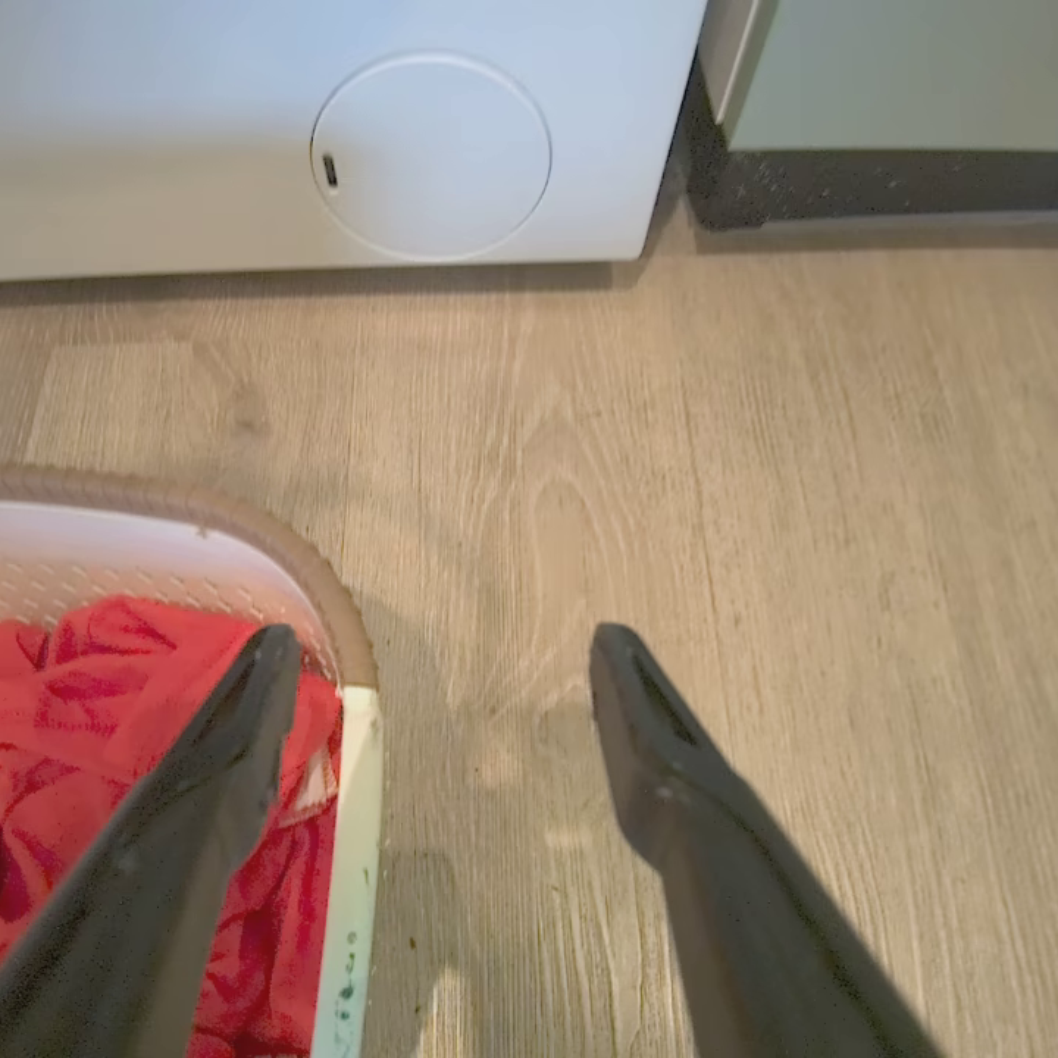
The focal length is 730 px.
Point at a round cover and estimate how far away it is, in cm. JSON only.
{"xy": [429, 156], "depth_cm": 33.5}
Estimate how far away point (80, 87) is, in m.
0.301
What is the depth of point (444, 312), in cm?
43.1
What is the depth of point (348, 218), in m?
0.369
